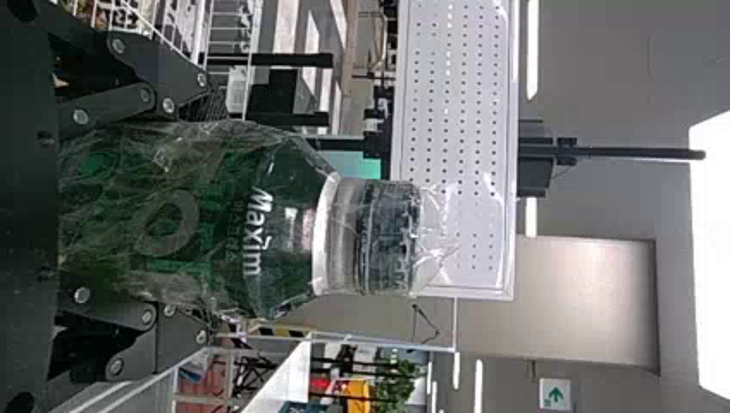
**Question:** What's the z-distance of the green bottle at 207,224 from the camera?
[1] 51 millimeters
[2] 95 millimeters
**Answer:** [2]

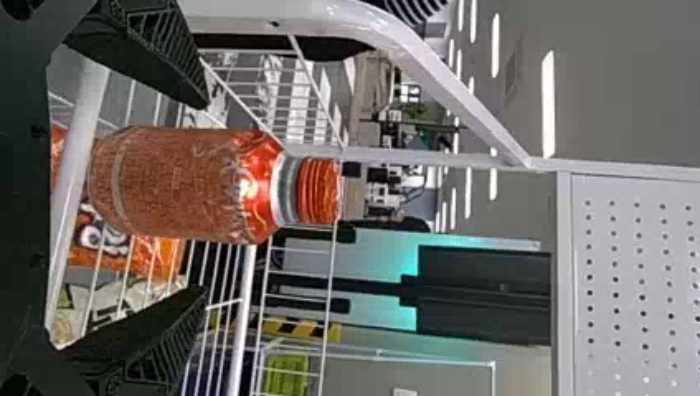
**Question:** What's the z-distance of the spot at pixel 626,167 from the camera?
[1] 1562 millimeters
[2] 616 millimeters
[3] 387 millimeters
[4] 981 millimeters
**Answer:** [3]

